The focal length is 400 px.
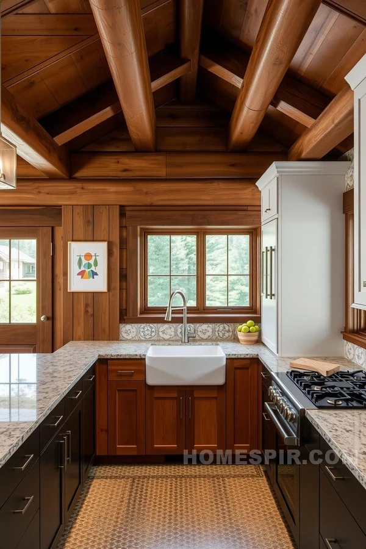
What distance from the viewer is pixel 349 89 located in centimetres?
204

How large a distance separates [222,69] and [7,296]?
104 inches

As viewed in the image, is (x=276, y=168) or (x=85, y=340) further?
(x=85, y=340)

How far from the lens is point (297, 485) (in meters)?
1.99

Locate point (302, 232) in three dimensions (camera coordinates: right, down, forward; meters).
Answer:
(0.86, -0.30, 2.86)

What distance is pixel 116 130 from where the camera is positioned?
3.56 m

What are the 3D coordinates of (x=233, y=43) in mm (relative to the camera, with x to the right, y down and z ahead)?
(331, -1502, 2598)

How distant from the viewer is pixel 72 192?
3.56 m

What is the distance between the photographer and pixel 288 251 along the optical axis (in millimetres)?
2854

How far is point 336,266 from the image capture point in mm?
2867

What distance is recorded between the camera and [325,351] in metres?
2.89

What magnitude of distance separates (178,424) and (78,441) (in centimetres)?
81

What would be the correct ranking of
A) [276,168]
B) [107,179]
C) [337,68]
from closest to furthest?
[337,68], [276,168], [107,179]

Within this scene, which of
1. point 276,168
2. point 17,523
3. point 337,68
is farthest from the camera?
point 276,168

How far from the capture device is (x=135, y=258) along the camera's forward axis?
3621 millimetres

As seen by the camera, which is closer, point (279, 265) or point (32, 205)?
point (279, 265)

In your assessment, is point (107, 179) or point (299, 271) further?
point (107, 179)

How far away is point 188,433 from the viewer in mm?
3043

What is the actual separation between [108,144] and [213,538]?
121 inches

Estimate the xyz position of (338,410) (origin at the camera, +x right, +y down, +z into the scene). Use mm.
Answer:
(702, 614, 1804)

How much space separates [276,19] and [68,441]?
2.29m

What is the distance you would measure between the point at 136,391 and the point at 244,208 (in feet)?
6.00

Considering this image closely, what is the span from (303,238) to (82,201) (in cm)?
194
